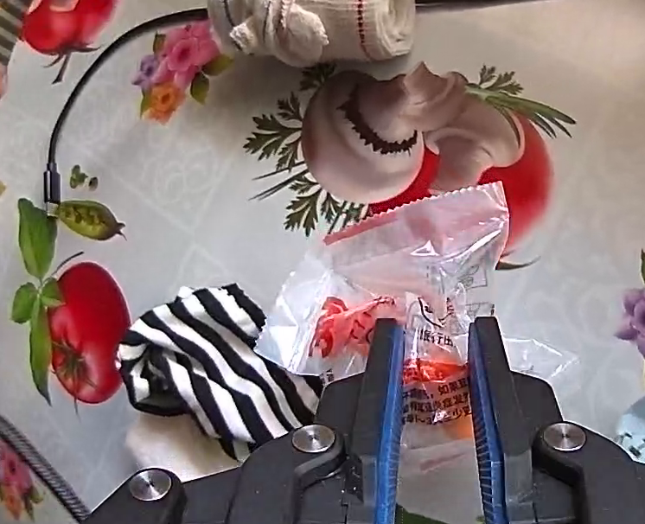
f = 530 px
Between the point at 448,520 and the point at 47,83, what's closest to the camera? Answer: point at 448,520
What's the camera depth reading for the point at 135,371, in meters? Answer: 0.172
Please give distance of the point at 135,371 from the point at 166,436. Give it in meters. Answer: 0.035
Find which of the point at 80,394 and the point at 166,436 lies farther from the camera. Answer: point at 80,394
depth check: the point at 387,437 vs the point at 577,272, which is farther Answer: point at 577,272
